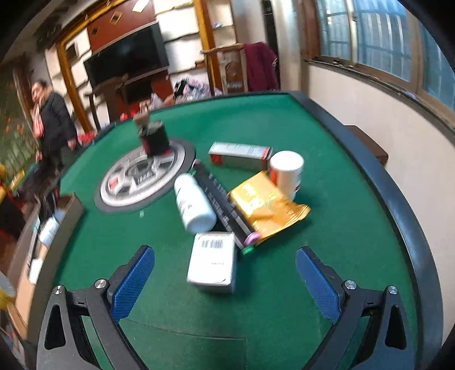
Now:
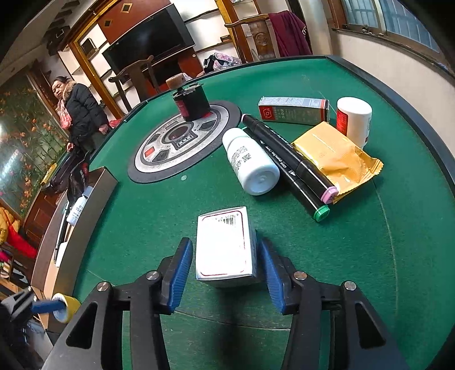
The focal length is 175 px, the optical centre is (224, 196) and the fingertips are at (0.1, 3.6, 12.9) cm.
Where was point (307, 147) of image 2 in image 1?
[242, 196]
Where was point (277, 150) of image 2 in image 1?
[217, 197]
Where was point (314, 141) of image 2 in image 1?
[248, 191]
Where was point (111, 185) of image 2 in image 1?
[79, 212]
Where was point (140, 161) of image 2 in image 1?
[105, 192]
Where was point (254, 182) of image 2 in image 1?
[195, 225]
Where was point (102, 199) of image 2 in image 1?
[71, 225]
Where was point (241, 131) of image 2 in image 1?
[189, 178]
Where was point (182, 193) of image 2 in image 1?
[140, 229]
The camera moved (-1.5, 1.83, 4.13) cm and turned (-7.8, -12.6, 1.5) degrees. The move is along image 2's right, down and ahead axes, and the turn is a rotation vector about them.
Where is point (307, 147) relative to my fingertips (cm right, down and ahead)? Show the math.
Same point in image 1: (242, 196)
Lens distortion: too large to triangulate
Depth by eye ≈ 13.8 cm
Right of the camera ≈ 7.3 cm
Down from the camera ≈ -4.4 cm
Offset = (right, down, depth) - fingertips = (7.3, -4.4, 13.8) - (0.1, 3.6, 12.9) = (7.2, -8.0, 0.9) cm
Would the fingertips close on that exact spot? no
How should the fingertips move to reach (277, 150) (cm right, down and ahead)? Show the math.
Same point in image 1: (217, 197)
Lens distortion: too large to triangulate
Depth by eye ≈ 15.1 cm
Right of the camera ≈ 4.8 cm
Down from the camera ≈ -4.2 cm
Offset = (right, down, depth) - fingertips = (4.8, -4.2, 15.1) - (0.1, 3.6, 12.9) = (4.7, -7.8, 2.2) cm
Would the fingertips close on that exact spot? no
